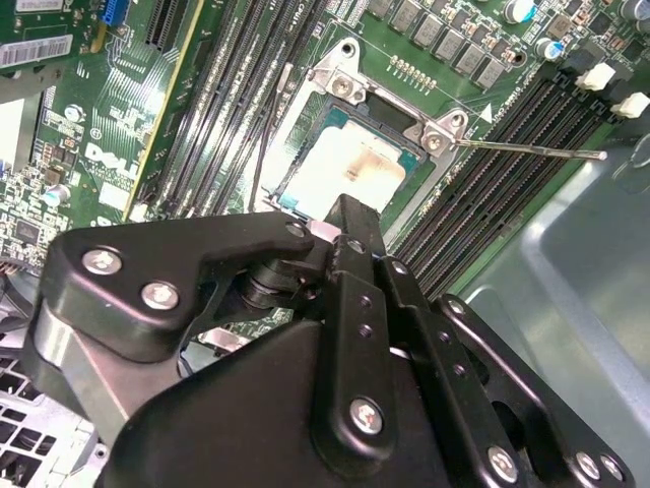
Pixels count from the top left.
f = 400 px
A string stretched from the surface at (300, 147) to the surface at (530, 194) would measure 0.11 m.
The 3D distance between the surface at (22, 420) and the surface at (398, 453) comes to 0.26 m.
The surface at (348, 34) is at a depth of 0.16 m.
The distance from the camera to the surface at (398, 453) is 0.07 m.
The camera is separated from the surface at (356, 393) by 0.07 m.
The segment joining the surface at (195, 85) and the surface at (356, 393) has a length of 0.15 m.
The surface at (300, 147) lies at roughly 0.18 m from the camera.
